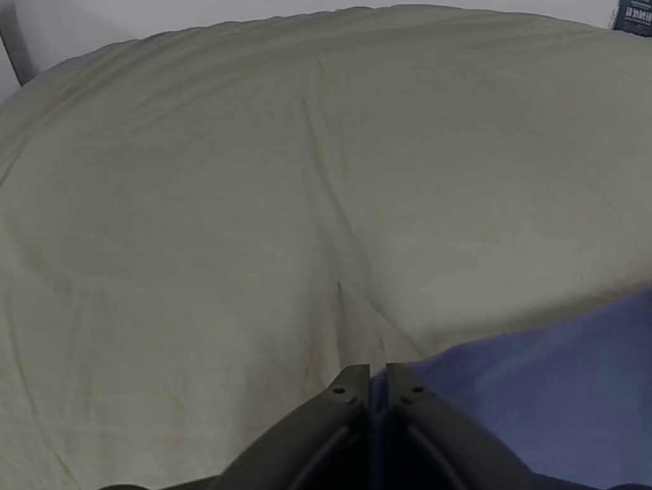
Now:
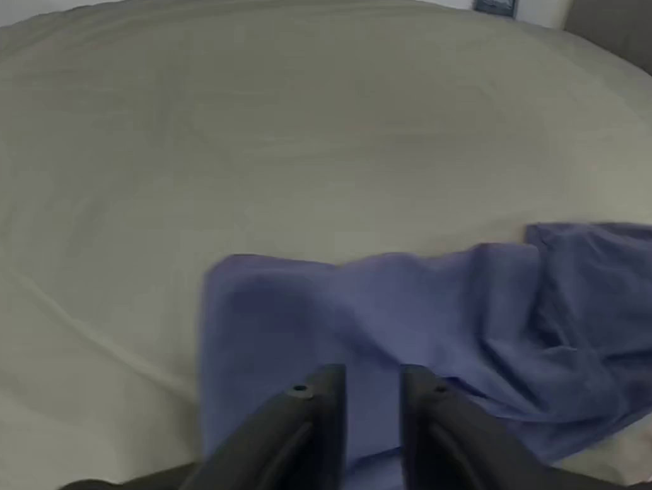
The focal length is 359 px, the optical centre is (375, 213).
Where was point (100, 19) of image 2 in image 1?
[186, 56]
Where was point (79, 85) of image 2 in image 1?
[167, 187]
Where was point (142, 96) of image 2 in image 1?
[281, 230]
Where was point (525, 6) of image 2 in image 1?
out of view
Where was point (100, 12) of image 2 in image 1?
[185, 44]
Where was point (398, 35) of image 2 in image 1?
[592, 88]
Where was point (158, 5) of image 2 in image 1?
[260, 36]
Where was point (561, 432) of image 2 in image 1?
out of view
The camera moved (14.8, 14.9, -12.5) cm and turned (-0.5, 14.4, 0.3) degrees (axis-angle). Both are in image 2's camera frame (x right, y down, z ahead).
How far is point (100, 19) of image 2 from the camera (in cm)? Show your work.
Match in image 1: (186, 56)
Lens distortion: too large to triangulate
Depth by eye: about 56.7 cm
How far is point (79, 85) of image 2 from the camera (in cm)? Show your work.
Match in image 1: (167, 187)
Lens distortion: too large to triangulate
Depth by eye: about 35.7 cm
